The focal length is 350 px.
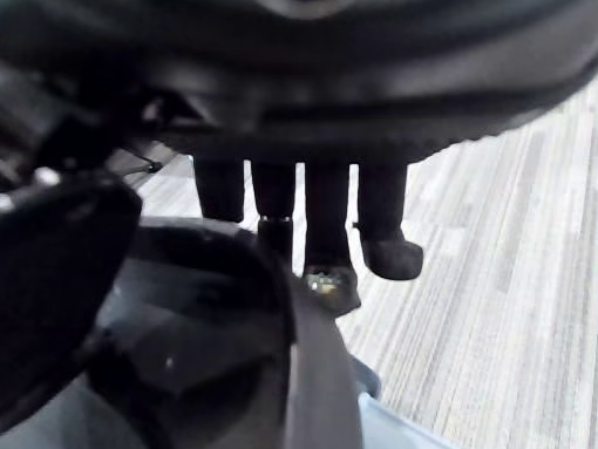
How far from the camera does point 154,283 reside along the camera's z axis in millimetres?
101

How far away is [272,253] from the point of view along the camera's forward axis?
0.103 meters

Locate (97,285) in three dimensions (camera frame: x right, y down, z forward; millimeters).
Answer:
(-37, 11, 62)

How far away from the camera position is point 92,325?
0.218 feet

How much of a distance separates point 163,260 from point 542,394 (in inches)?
27.39

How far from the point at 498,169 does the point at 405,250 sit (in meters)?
0.938

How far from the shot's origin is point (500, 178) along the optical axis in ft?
2.964

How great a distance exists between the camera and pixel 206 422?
0.274 feet

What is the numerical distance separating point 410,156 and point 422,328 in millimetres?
698

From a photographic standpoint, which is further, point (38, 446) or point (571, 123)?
point (571, 123)

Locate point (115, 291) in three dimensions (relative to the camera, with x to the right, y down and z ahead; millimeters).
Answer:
(-51, 19, 96)

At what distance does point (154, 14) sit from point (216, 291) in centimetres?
7.3

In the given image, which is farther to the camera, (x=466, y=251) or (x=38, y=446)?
(x=466, y=251)

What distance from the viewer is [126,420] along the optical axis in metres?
0.091

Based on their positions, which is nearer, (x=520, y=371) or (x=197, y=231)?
(x=197, y=231)

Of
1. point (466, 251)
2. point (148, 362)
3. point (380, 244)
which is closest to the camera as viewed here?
point (148, 362)

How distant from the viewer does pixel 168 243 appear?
10.3 cm

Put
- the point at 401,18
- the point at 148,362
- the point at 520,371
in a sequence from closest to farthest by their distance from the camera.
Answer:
the point at 401,18 < the point at 148,362 < the point at 520,371

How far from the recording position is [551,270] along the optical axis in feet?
2.341

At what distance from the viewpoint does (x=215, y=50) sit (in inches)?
1.88

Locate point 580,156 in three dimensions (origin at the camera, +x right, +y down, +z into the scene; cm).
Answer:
(66.1, -15.8, 87.3)

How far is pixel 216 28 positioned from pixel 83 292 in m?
0.048

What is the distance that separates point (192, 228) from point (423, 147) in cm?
6.7
